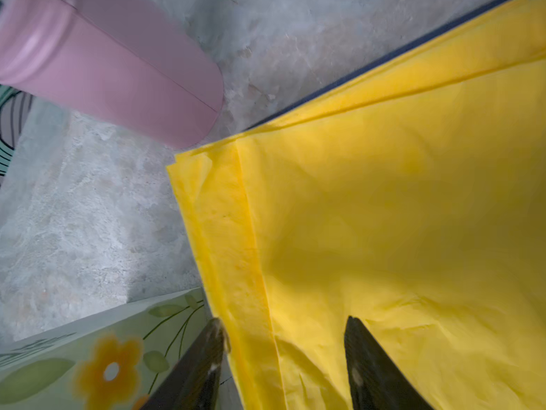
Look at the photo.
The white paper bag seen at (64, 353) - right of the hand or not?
No.
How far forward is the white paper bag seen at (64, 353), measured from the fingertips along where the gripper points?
1.9cm.
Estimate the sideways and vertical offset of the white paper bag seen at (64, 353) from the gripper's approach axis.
11.8cm left and 4.2cm down.
